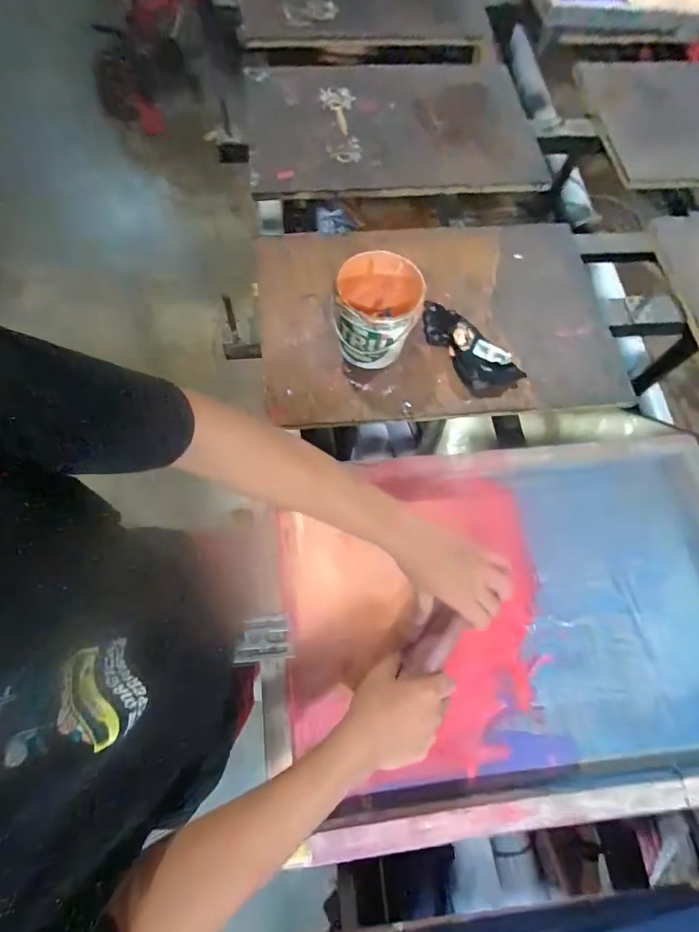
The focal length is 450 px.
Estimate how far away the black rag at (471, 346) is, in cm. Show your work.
Edges: (425, 301), (504, 392)
Actual span ≈ 19.4 cm
Span in the image = √((504 − 425)² + (392 − 301)²) = 121 px
Distance = focal length × actual span / span in the image = 450 × 19.4 / 121 = 72.1 cm
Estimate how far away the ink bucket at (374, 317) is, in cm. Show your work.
Edges: (377, 250), (377, 370)
Actual span ≈ 18.1 cm
Span in the image = 370 − 250 = 120 px
Distance = focal length × actual span / span in the image = 450 × 18.1 / 120 = 67.9 cm
